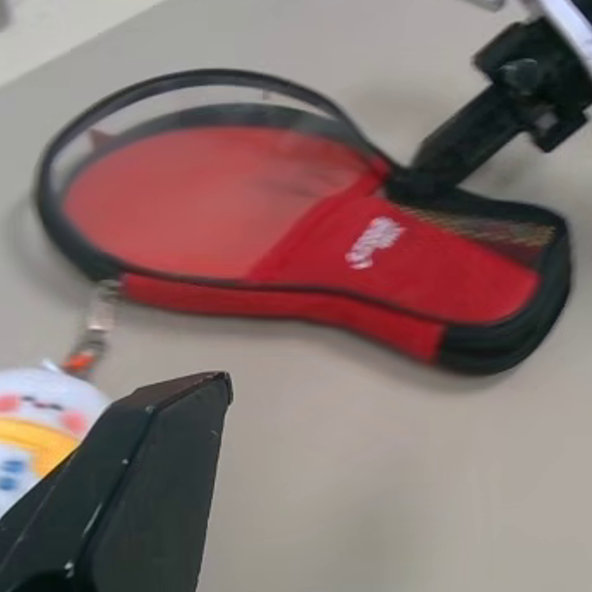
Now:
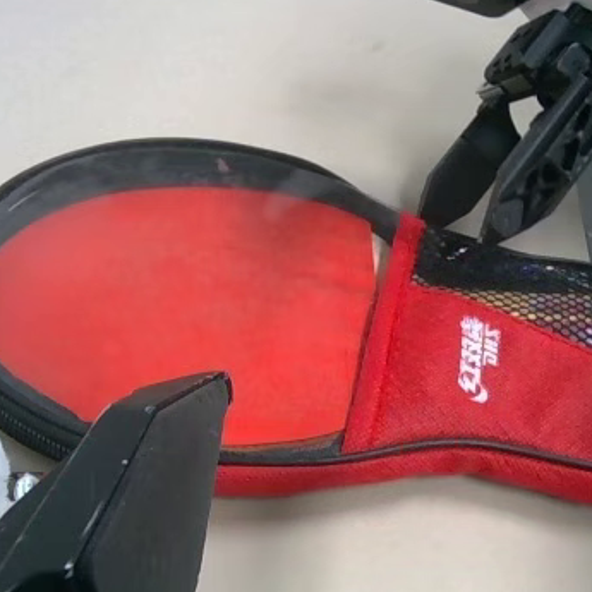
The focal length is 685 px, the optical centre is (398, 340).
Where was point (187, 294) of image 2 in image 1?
[194, 184]
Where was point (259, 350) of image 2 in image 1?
[221, 221]
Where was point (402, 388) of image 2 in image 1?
[305, 254]
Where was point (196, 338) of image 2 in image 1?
[183, 210]
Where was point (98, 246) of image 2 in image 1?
[152, 152]
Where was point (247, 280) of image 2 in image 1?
[240, 180]
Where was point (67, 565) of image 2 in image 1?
on the gripper
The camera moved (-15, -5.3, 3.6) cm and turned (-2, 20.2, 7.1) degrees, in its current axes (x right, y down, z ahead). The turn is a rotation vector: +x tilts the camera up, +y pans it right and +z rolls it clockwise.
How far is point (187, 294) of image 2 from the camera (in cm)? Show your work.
Match in image 1: (194, 184)
Lens distortion: small
Corrected for the turn = (194, 184) rotated by (2, -20.2, -7.1) degrees = (-143, 173)
Shift in x = -143 - 187 = -330 px
Pixels from centre = -143 - 398 = -541 px
Depth = (focal length * move right - pixels from centre * move ahead) / shift = (685 * (-15) - (-541) * 3.6) / (-330) = (-10275 - (-1947.6)) / (-330) = -8327.4 / (-330) = 25.2 cm
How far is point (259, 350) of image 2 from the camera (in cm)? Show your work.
Match in image 1: (221, 221)
Lens distortion: small
Corrected for the turn = (221, 221) rotated by (2, -20.2, -7.1) degrees = (-97, 216)
Shift in x = -97 - 259 = -356 px
Pixels from centre = -97 - 398 = -495 px
Depth = (focal length * move right - pixels from centre * move ahead) / shift = (685 * (-15) - (-495) * 3.6) / (-356) = (-10275 - (-1782)) / (-356) = -8493 / (-356) = 23.9 cm
